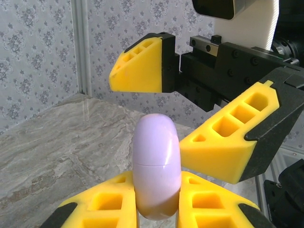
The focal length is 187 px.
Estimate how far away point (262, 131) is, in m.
0.09
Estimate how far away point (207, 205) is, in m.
0.07
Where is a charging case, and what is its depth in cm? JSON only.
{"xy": [157, 161], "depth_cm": 7.0}
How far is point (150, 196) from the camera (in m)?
0.07
